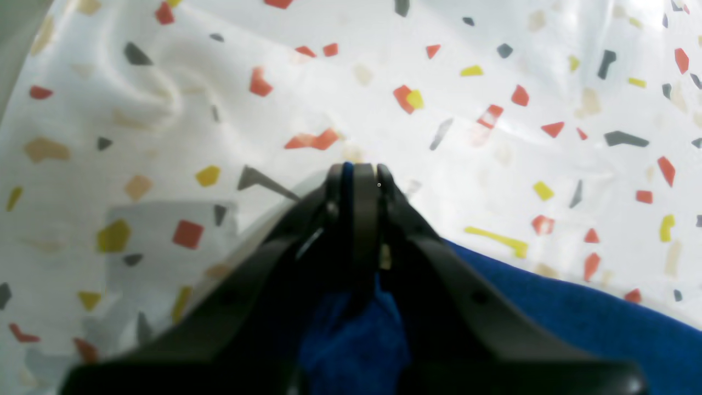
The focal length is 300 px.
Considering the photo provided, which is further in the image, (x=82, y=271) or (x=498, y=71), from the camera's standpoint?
(x=498, y=71)

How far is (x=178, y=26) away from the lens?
0.12 m

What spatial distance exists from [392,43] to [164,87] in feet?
0.31

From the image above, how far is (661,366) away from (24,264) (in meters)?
0.25

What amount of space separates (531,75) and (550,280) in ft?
0.29

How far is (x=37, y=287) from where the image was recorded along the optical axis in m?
0.10

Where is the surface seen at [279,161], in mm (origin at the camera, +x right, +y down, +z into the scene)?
(-31, -16, 121)

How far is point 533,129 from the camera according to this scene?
127mm

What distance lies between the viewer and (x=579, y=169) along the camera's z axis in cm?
12.5

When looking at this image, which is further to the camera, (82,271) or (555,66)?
(555,66)

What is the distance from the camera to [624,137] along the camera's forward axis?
0.13 meters

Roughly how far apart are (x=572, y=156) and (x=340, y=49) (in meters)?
0.11

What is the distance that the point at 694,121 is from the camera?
0.425 feet

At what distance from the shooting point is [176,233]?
0.378 ft

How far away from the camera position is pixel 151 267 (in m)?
0.11

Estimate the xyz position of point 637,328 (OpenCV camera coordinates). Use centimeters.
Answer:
(11.6, 5.3, 12.1)

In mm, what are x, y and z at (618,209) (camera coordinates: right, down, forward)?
(111, 4, 124)

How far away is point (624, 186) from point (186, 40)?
191 mm

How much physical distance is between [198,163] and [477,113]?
0.382 ft

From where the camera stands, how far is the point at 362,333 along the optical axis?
11.3 centimetres
